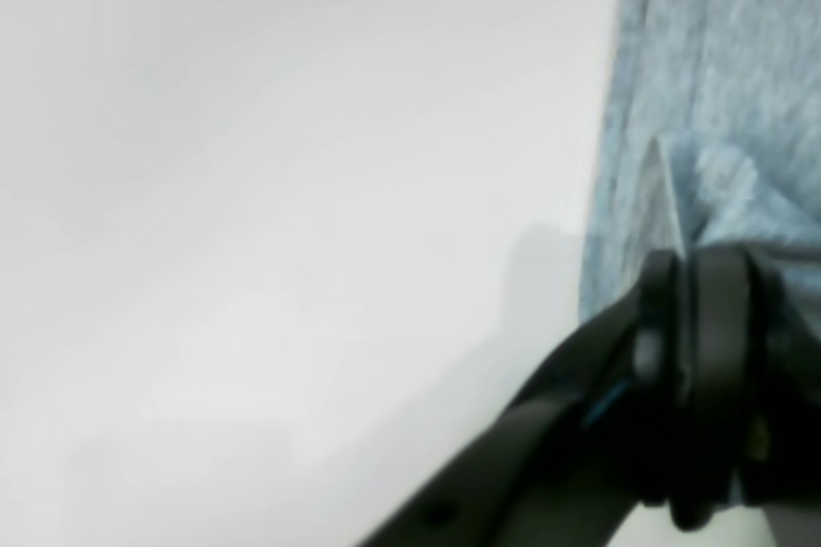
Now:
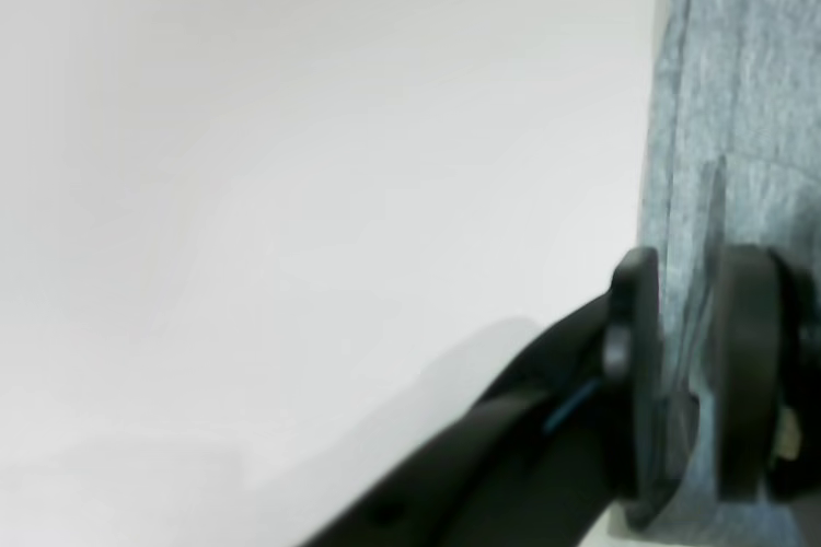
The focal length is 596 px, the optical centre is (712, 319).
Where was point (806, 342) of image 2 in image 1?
on the gripper
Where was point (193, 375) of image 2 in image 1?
[354, 43]
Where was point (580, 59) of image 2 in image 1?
out of view
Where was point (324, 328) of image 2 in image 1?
[459, 8]
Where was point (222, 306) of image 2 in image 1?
out of view
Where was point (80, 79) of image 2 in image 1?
out of view
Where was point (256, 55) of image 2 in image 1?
out of view
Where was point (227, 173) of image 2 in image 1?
out of view
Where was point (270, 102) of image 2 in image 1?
out of view
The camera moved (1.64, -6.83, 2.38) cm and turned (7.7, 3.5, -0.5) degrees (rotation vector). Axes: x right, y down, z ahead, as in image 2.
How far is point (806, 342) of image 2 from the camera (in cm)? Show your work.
Match in image 1: it moves with the camera, so can't triangulate
Depth by eye ~ 9.2 cm
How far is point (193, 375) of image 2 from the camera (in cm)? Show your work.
Match in image 1: (354, 43)
Lens distortion: small
Without the rotation = (354, 43) rotated by (-7.7, -3.5, 0.5) degrees = (325, 124)
Shift in y = 124 - 375 = -251 px
Pixels from centre = 124 - 319 = -195 px
Depth = (focal length * move down - pixels from centre * move ahead) / shift = (596 * (-6.83) - (-195) * 2.38) / (-251) = (-4070.68 - (-464.1)) / (-251) = -3606.58 / (-251) = 14.4 cm
